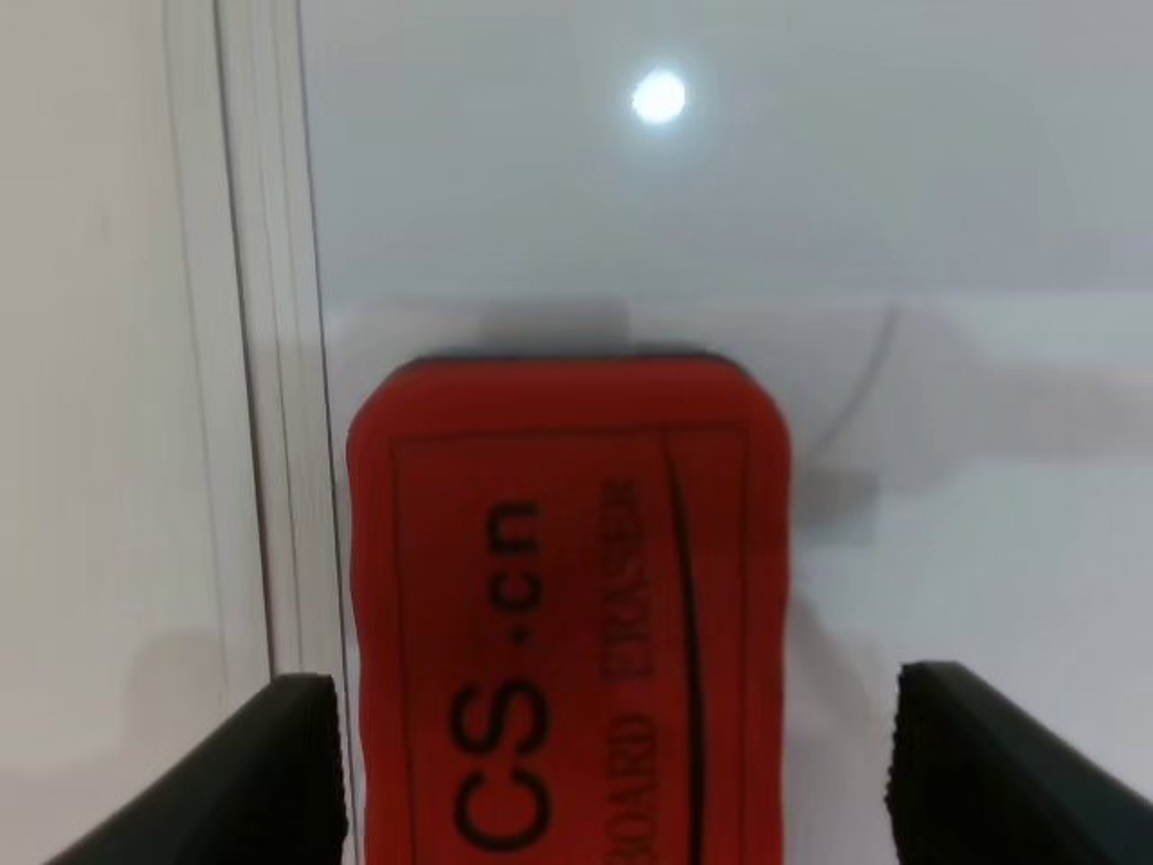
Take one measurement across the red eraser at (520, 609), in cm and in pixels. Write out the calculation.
Actual span ≈ 5.8 cm
Opposite edges: (355, 609), (784, 609)
Span in pixels = 784 - 355 = 429 px
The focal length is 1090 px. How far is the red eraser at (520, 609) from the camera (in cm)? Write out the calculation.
Depth = focal length * actual span / span in pixels = 1090 * 5.8 / 429 = 14.7 cm
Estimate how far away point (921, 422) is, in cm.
16.7
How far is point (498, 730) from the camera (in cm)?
14.8
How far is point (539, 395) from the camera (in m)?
0.146
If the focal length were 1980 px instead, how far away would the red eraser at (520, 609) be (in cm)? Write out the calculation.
Depth = focal length * actual span / span in pixels = 1980 * 5.8 / 429 = 26.8 cm
